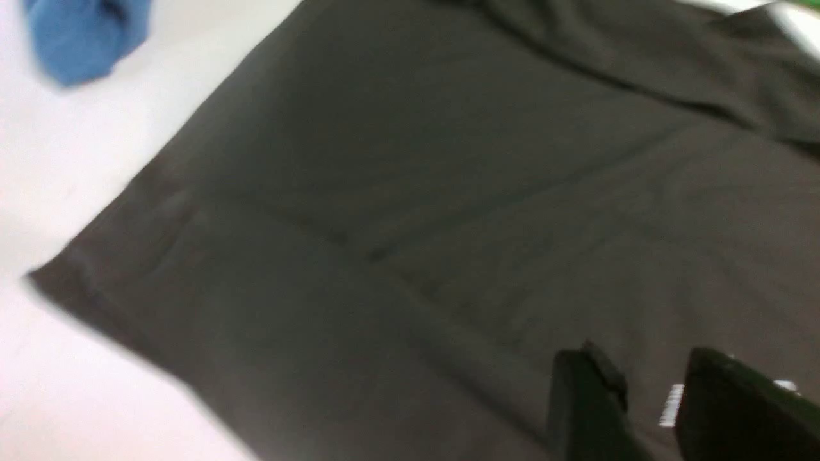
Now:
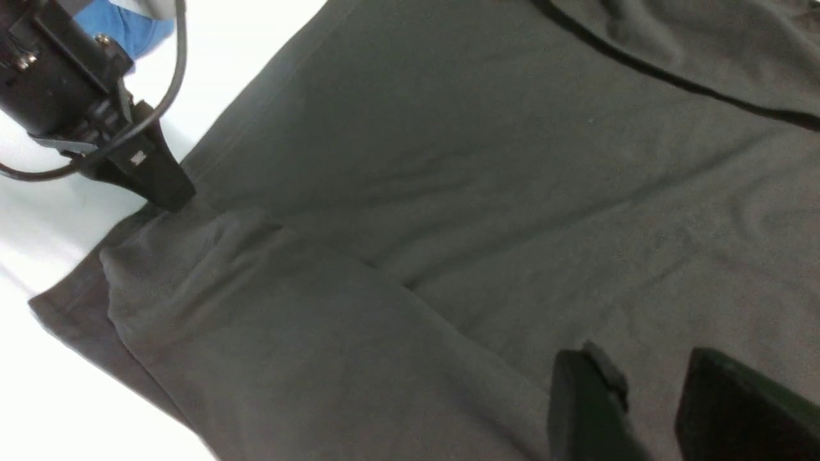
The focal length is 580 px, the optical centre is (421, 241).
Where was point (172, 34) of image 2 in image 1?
[145, 39]
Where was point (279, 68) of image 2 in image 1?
[251, 67]
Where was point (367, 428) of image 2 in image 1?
[340, 381]
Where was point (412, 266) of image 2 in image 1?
[378, 241]
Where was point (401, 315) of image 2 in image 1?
[369, 284]
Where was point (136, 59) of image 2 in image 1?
[115, 62]
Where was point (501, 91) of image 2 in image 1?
[456, 88]
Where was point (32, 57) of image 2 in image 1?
moved
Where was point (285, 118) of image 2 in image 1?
[258, 113]
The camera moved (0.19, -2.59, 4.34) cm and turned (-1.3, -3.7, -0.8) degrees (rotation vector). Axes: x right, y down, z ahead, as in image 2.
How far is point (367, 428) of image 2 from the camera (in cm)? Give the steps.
Match in image 1: (340, 381)
Lens distortion: small
Corrected for the turn = (340, 381) rotated by (1.3, 3.7, 0.8) degrees = (376, 365)
Shift in y = 365 - 428 = -63 px
Pixels from centre = 365 - 241 = 124 px
Depth = (focal length * move down - pixels from centre * move ahead) / shift = (580 * (-2.59) - 124 * 4.34) / (-63) = (-1502.2 - 538.16) / (-63) = -2040.36 / (-63) = 32.4 cm
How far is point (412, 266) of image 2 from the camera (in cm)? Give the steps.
Match in image 1: (378, 241)
Lens distortion: small
Corrected for the turn = (378, 241) rotated by (1.3, 3.7, 0.8) degrees = (416, 228)
Shift in y = 228 - 266 = -38 px
Pixels from centre = 228 - 241 = -13 px
Depth = (focal length * move down - pixels from centre * move ahead) / shift = (580 * (-2.59) - (-13) * 4.34) / (-38) = (-1502.2 - (-56.42)) / (-38) = -1445.78 / (-38) = 38.0 cm
